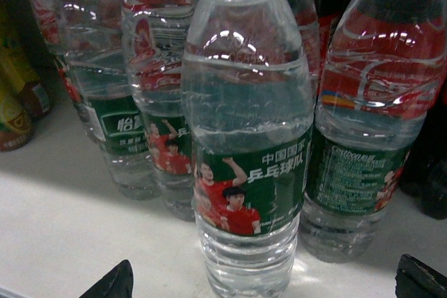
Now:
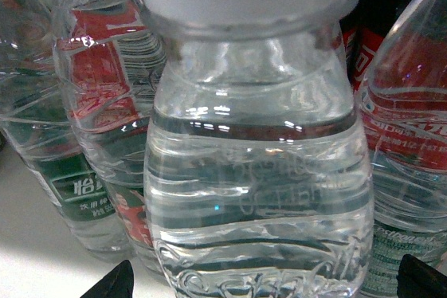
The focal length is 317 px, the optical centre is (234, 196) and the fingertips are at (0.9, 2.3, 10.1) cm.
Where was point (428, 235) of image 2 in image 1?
[370, 153]
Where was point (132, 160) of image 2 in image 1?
[167, 94]
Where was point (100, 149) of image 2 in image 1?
[145, 85]
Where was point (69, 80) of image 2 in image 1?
[132, 33]
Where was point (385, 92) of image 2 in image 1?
[340, 51]
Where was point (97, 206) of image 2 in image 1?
[132, 143]
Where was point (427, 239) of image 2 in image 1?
[370, 157]
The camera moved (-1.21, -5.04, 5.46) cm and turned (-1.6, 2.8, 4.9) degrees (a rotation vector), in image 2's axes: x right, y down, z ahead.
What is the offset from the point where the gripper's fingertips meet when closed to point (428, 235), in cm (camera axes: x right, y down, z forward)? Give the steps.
Match in image 1: (370, 153)
Lens distortion: small
Without the rotation = (370, 153) rotated by (1.6, -2.8, -4.9) degrees = (348, 134)
Shift in y = 134 - 235 = -101 px
Pixels from centre = 134 - 196 = -62 px
Depth = (focal length * move down - pixels from centre * move ahead) / shift = (317 * (-5.04) - (-62) * 5.46) / (-101) = (-1597.68 - (-338.52)) / (-101) = -1259.16 / (-101) = 12.5 cm
Right of the camera = (x - centre x) * depth / focal length = (428 - 234) * 12.5 / 317 = 7.6 cm
Down from the camera = (y - centre y) * depth / focal length = (235 - 196) * 12.5 / 317 = 1.5 cm
Offset = (right, down, depth) - fingertips = (7.6, 1.5, 12.5) - (0.9, 2.3, 10.1) = (6.7, -0.8, 2.4) cm
Would closing now pinch that exact spot? no
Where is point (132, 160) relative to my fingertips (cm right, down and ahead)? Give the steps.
Match in image 1: (167, 94)
Lens distortion: small
Without the rotation = (167, 94) rotated by (1.6, -2.8, -4.9) degrees = (141, 90)
Shift in y = 90 - 160 = -70 px
Pixels from centre = 90 - 196 = -106 px
Depth = (focal length * move down - pixels from centre * move ahead) / shift = (317 * (-5.04) - (-106) * 5.46) / (-70) = (-1597.68 - (-578.76)) / (-70) = -1018.92 / (-70) = 14.6 cm
Right of the camera = (x - centre x) * depth / focal length = (132 - 234) * 14.6 / 317 = -4.7 cm
Down from the camera = (y - centre y) * depth / focal length = (160 - 196) * 14.6 / 317 = -1.7 cm
Offset = (right, down, depth) - fingertips = (-4.7, -1.7, 14.6) - (0.9, 2.3, 10.1) = (-5.6, -4.0, 4.5) cm
Would closing now pinch that exact spot? no
